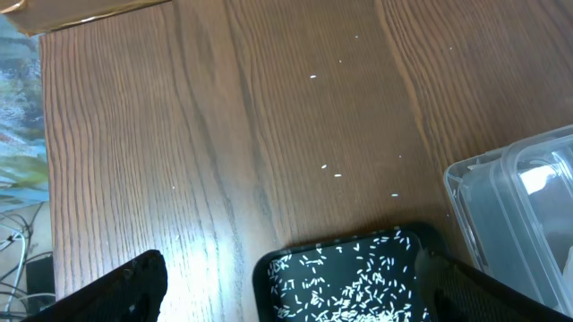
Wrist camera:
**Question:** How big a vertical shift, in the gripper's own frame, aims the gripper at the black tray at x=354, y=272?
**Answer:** 0.170 m down.

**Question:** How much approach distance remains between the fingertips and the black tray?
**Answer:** 0.155 m.

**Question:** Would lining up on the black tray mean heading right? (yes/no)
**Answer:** Yes.

